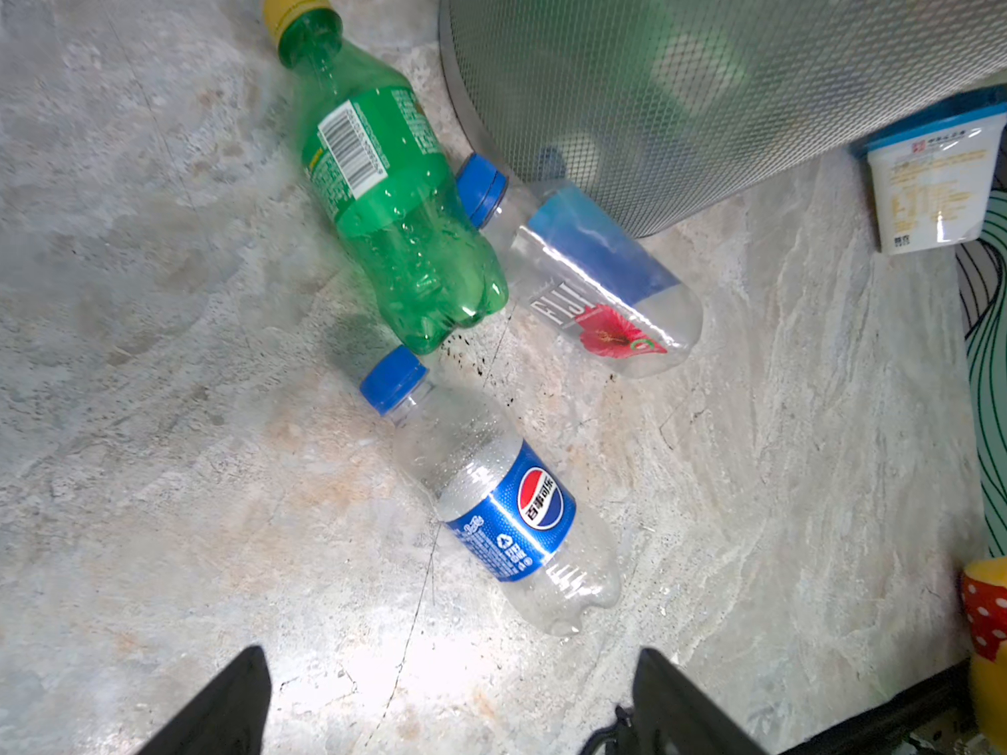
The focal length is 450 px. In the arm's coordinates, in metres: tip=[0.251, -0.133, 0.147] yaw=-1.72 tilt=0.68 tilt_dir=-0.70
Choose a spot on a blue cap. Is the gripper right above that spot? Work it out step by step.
Blue cap: pixel (400, 372)
Going straight down, the gripper lands at: (336, 549)
Error right in the image ≈ 0.021 m
Error up in the image ≈ 0.078 m
Image right, in the arm's axes = (cos(yaw), sin(yaw)) = (cos(-1.72), sin(-1.72)) = (-0.149, -0.989)
Image up, in the arm's axes = (-sin(yaw), cos(yaw)) = (0.989, -0.149)
Move = error right × image right + error up × image up = 0.021 × (-0.149, -0.989) + 0.078 × (0.989, -0.149) = (0.074, -0.032) m
New position = tip + move = (0.251, -0.133) + (0.074, -0.032) = (0.325, -0.165) m
Distance to move = √(0.074² + (-0.032)²) = 0.081 m
Lined up (within 0.02 m)? 0.081 ≥ 0.02, so no
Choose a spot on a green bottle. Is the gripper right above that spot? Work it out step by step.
Green bottle: pixel (373, 159)
Going straight down, the gripper lands at: (336, 549)
Error right in the image ≈ 0.003 m
Error up in the image ≈ 0.156 m
Image right, in the arm's axes = (cos(yaw), sin(yaw)) = (cos(-1.72), sin(-1.72)) = (-0.149, -0.989)
Image up, in the arm's axes = (-sin(yaw), cos(yaw)) = (0.989, -0.149)
Move = error right × image right + error up × image up = 0.003 × (-0.149, -0.989) + 0.156 × (0.989, -0.149) = (0.154, -0.026) m
New position = tip + move = (0.251, -0.133) + (0.154, -0.026) = (0.405, -0.159) m
Distance to move = √(0.154² + (-0.026)²) = 0.156 m
Lined up (within 0.02 m)? 0.156 ≥ 0.02, so no
